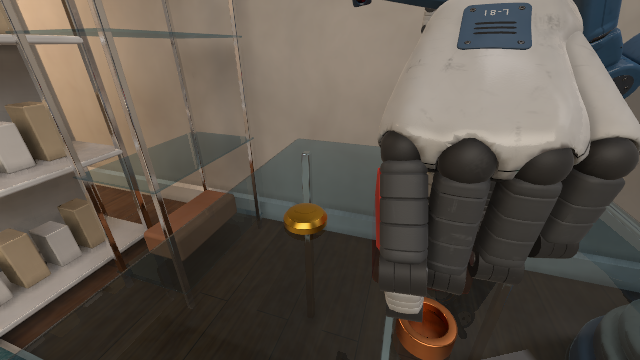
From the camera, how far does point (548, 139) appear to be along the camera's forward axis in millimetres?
107

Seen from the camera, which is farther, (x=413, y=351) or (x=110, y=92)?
(x=110, y=92)

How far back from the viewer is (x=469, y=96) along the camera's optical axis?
0.124 metres

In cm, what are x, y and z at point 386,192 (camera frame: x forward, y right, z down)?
(13.3, 3.3, 0.6)

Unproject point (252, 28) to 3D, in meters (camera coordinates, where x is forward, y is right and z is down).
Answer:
(1.254, -0.316, -0.709)

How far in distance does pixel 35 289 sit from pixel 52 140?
2.059ft

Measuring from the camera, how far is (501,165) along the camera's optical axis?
4.53 inches

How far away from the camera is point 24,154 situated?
41.42 inches

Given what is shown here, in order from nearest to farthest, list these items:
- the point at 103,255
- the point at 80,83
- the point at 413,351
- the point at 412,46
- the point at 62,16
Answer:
the point at 413,351 < the point at 412,46 < the point at 103,255 < the point at 62,16 < the point at 80,83

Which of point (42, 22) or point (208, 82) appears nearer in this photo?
point (208, 82)

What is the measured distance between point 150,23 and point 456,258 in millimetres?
1814

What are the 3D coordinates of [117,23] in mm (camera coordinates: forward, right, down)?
(1473, -1113, -860)

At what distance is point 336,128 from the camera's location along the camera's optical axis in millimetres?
1334

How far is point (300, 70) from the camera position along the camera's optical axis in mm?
1268

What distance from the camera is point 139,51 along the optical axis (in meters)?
1.506

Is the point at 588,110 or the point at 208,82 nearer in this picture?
the point at 588,110

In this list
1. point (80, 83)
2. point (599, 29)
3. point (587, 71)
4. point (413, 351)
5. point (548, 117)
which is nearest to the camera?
point (548, 117)

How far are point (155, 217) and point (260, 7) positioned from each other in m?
1.363

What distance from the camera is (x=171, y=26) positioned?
4.218ft

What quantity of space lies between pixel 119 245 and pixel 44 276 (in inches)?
11.05

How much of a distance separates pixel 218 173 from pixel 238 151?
9.59 inches

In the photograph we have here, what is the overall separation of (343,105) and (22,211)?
1.583 m

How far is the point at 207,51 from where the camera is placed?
4.514 feet
